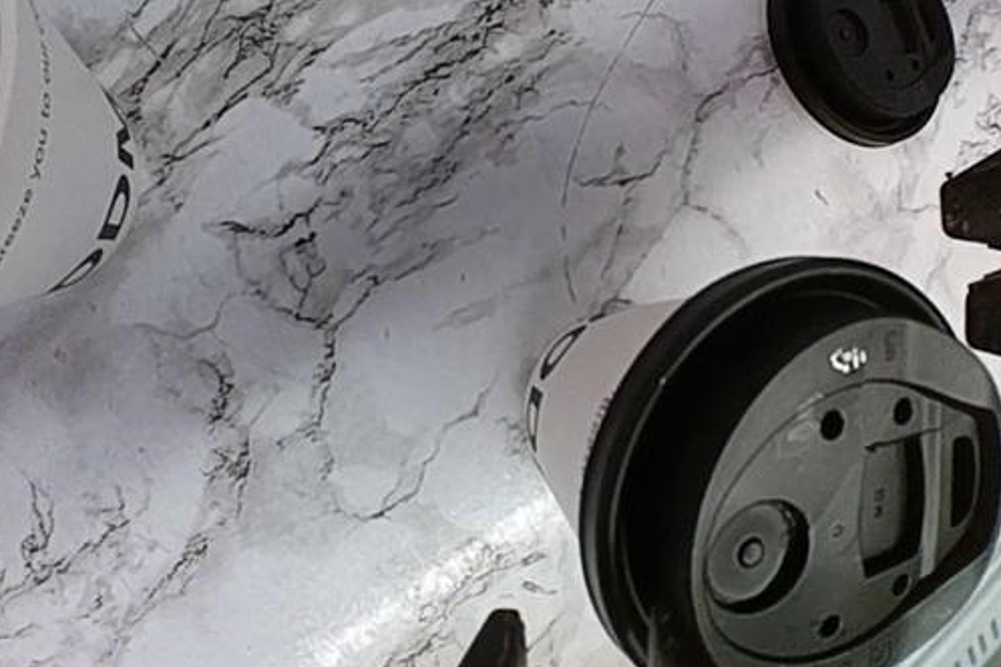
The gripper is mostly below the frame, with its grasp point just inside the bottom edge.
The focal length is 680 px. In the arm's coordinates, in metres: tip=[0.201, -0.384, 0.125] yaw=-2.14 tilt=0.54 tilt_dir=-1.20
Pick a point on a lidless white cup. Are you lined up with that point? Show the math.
Lidless white cup: at (53, 179)
Spot straight below the gripper: (464, 456)
Gap right in the image ≈ -0.092 m
Gap up in the image ≈ 0.075 m
Image right, in the arm's axes = (cos(yaw), sin(yaw)) = (cos(-2.14), sin(-2.14)) = (-0.539, -0.842)
Image up, in the arm's axes = (-sin(yaw), cos(yaw)) = (0.842, -0.539)
Move = gap right × image right + gap up × image up = -0.092 × (-0.539, -0.842) + 0.075 × (0.842, -0.539) = (0.113, 0.037) m
Target = tip + move = (0.201, -0.384) + (0.113, 0.037) = (0.314, -0.347) m
Length of the move = √(0.113² + 0.037²) = 0.119 m
Lined up (within 0.02 m)? 0.119 ≥ 0.02, so no
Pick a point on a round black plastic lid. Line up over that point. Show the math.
Round black plastic lid: at (861, 33)
Spot straight below the gripper: (464, 456)
Gap right in the image ≈ 0.147 m
Gap up in the image ≈ 0.146 m
Image right, in the arm's axes = (cos(yaw), sin(yaw)) = (cos(-2.14), sin(-2.14)) = (-0.539, -0.842)
Image up, in the arm's axes = (-sin(yaw), cos(yaw)) = (0.842, -0.539)
Move = gap right × image right + gap up × image up = 0.147 × (-0.539, -0.842) + 0.146 × (0.842, -0.539) = (0.044, -0.202) m
Target = tip + move = (0.201, -0.384) + (0.044, -0.202) = (0.245, -0.586) m
Length of the move = √(0.044² + (-0.202)²) = 0.207 m
Already lined up (within 0.02 m)? 0.207 ≥ 0.02, so no
